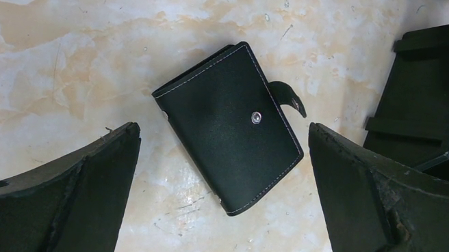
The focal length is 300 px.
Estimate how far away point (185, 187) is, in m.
0.21
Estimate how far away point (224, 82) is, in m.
0.20
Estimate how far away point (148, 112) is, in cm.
19.9
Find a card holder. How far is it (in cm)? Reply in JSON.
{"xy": [219, 101], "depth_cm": 20.0}
